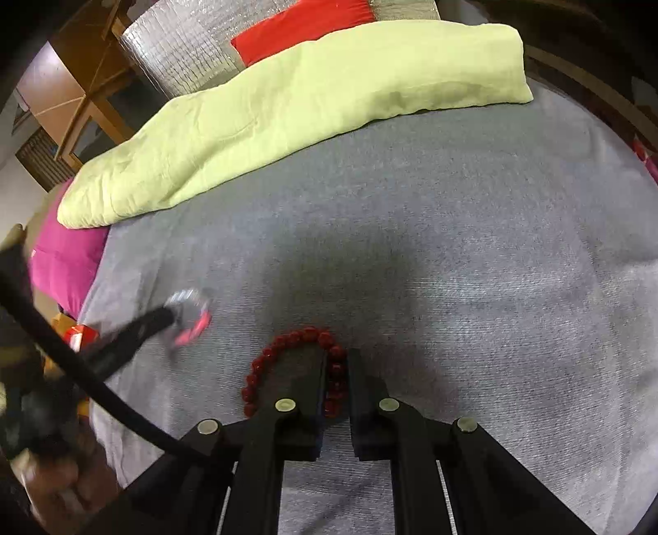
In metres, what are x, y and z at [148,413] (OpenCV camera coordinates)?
(-0.166, 0.111, 0.162)

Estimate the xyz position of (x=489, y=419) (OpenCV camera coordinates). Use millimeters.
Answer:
(73, 61, 90)

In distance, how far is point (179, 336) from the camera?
184mm

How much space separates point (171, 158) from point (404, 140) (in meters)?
0.301

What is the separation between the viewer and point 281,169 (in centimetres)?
24.4

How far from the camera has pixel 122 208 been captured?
0.306m

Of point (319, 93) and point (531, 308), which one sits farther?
point (319, 93)

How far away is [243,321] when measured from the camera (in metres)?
0.165

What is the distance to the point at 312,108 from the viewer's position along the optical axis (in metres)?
0.222

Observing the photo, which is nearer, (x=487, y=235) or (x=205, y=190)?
(x=487, y=235)

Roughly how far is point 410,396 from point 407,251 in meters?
0.083

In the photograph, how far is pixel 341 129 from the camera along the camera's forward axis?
0.750ft

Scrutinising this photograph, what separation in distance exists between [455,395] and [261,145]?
0.302 m

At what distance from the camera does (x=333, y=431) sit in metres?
0.113

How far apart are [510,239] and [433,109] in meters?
0.184

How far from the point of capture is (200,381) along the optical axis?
0.155 metres

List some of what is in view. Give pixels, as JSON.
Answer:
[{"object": "red bead bracelet", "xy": [296, 341]}]

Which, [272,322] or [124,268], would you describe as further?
[124,268]
